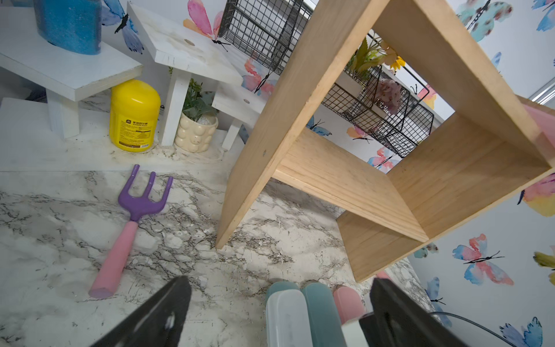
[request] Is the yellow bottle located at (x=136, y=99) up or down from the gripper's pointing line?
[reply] Up.
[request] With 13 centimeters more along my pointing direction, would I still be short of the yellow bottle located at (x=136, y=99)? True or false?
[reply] True.
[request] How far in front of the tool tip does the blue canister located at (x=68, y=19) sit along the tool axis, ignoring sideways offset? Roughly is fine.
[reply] About 10 inches.
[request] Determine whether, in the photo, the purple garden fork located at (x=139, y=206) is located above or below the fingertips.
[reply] Above.
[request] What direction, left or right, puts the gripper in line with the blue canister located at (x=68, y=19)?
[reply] Left.
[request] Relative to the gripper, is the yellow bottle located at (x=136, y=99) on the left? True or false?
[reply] True.
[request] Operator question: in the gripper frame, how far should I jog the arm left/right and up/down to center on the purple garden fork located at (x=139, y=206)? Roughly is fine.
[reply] Left 10 inches / down 4 inches.
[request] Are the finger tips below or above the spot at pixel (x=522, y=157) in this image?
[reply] Below.
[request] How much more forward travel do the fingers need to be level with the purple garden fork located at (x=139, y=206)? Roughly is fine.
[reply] About 9 inches.
